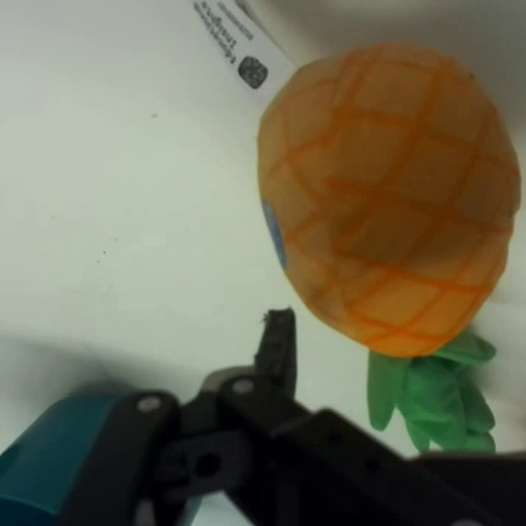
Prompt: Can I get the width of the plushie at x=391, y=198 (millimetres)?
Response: Around 71mm, I'd say.

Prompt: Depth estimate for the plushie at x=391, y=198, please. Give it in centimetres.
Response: About 14.2cm from the camera.

